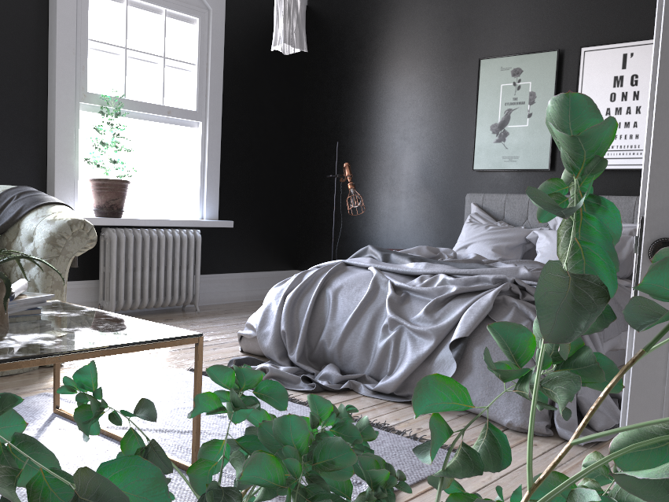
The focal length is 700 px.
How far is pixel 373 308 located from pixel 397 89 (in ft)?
12.6

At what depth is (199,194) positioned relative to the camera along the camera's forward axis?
23.4 feet

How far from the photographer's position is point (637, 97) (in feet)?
19.5

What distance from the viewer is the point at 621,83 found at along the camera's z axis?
6033mm

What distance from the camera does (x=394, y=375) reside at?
3981mm

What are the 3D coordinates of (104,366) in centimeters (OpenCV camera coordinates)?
(-148, 74, 441)

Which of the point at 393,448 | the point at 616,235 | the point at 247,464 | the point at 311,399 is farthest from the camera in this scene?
the point at 393,448

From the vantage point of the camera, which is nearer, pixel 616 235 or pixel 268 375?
pixel 616 235

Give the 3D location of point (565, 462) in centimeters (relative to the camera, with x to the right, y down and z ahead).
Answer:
(102, 94, 310)

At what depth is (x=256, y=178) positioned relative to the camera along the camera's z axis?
788cm

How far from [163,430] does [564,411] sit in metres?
3.04

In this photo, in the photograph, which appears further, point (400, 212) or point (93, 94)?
point (400, 212)

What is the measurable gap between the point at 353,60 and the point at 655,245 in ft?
21.3

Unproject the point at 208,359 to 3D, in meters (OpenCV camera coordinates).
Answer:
(-0.87, 0.75, 4.78)

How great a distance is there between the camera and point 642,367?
1845 millimetres

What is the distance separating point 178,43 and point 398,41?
2319 millimetres

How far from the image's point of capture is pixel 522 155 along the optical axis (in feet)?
21.6

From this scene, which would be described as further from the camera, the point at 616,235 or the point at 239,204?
the point at 239,204

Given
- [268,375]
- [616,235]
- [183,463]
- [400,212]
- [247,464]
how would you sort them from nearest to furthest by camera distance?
[616,235]
[247,464]
[183,463]
[268,375]
[400,212]

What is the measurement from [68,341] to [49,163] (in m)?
3.97

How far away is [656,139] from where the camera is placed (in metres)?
1.82

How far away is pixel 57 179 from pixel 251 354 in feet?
7.80

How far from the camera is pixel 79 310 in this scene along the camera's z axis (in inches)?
121
